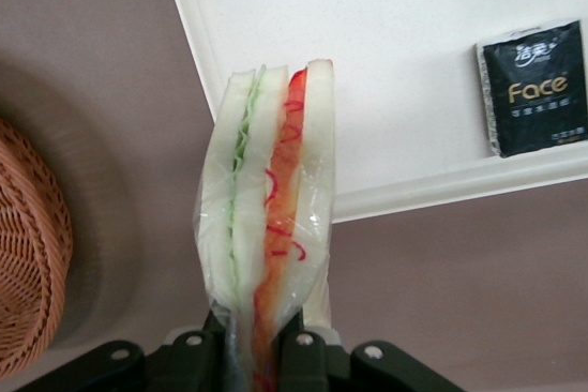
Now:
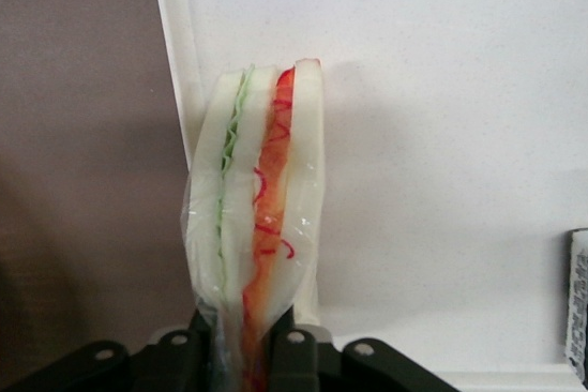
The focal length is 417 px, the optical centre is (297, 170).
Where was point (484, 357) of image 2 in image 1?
[434, 162]
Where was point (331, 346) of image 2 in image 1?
on the gripper
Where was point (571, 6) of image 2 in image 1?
out of view
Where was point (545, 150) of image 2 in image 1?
out of view
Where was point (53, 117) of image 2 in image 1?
[87, 32]
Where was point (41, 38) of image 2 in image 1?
out of view
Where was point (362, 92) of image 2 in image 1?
out of view
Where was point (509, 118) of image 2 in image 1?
out of view
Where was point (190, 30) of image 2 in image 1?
out of view
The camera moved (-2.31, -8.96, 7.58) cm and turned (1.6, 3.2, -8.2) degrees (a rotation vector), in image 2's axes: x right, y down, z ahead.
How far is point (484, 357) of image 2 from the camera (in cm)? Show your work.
In image 1: (434, 162)
Lens distortion: small
Corrected for the turn = (434, 162) rotated by (-1.6, -3.2, 8.2) degrees = (408, 191)
Parallax in y = 191 − 357 = -166 px
Pixels from centre = 191 − 170 = 21 px
Depth = (focal length × move down − pixels from centre × move ahead) / parallax = (417 × (-8.96) − 21 × 7.58) / (-166) = (-3736.32 − 159.18) / (-166) = -3895.5 / (-166) = 23.5 cm
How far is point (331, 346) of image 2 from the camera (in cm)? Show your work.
In image 1: it moves with the camera, so can't triangulate
Depth by eye ≈ 12.3 cm
